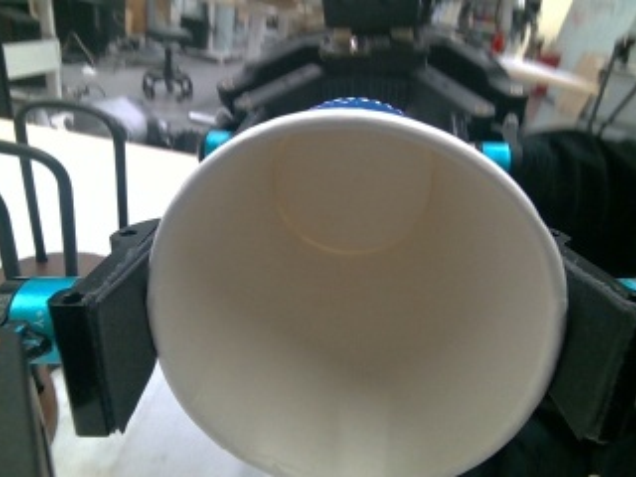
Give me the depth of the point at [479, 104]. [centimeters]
16.7 centimeters.
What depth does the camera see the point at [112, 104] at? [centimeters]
185.7 centimeters.
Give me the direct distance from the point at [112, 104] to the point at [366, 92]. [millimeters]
1982 millimeters.
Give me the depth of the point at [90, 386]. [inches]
2.6 inches.
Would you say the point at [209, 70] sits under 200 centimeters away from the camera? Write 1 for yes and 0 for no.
0
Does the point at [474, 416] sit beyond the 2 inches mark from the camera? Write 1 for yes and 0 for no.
1
